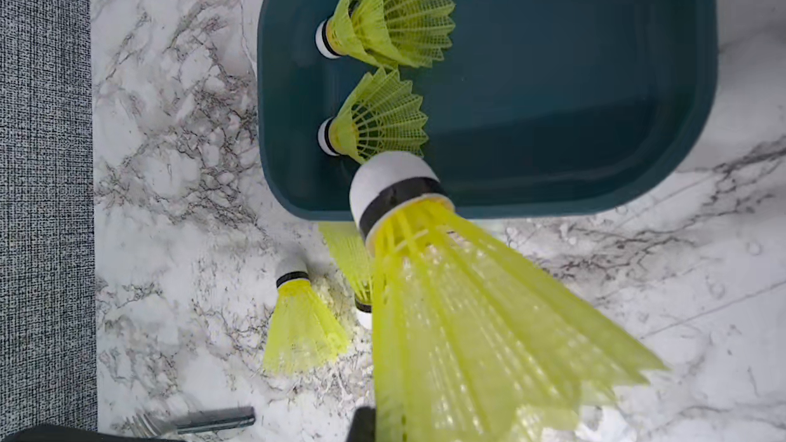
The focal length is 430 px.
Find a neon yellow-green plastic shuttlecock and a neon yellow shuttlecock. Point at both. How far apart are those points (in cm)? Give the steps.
Neon yellow-green plastic shuttlecock: at (397, 25), depth ≈ 26.9 cm
Neon yellow shuttlecock: at (308, 338), depth ≈ 29.9 cm
Gap in the image plane ≈ 20.2 cm
Depth gap = 29.9 - 26.9 = 3.0 cm
Straight-line distance = √(gap in the image plane² + depth gap²) = √(20.2² + 3.0²) = 20.4 cm
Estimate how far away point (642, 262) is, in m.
0.217
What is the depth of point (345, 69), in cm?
33.1
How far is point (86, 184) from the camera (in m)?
0.668
